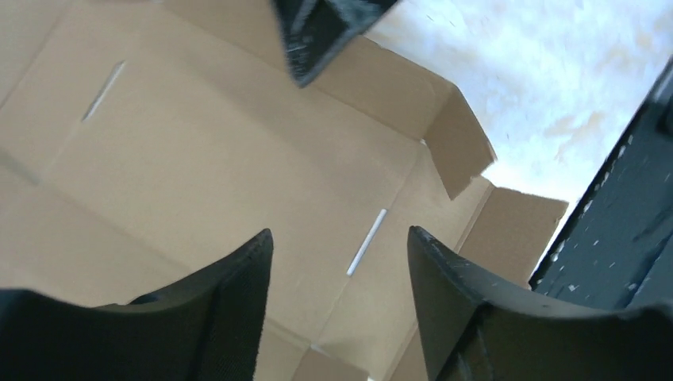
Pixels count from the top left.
does the camera sit more than 20 inches from the spot at (206, 113)
Return a boolean.
=> false
Camera distance of the spot at (282, 69), in inches?
=> 11 inches
The spot at (571, 166) or the spot at (249, 350): which one is nearer the camera?
=> the spot at (249, 350)
Give me the range from the camera to the spot at (101, 270). Measure in inches.
=> 11 inches
What's the distance to the spot at (239, 230) from the camera position, in inches?
=> 11 inches
Range to the spot at (417, 363), in inches?
=> 10 inches
Judging from the image, how far is the spot at (571, 166) from the spot at (239, 230), in inches?
=> 11 inches
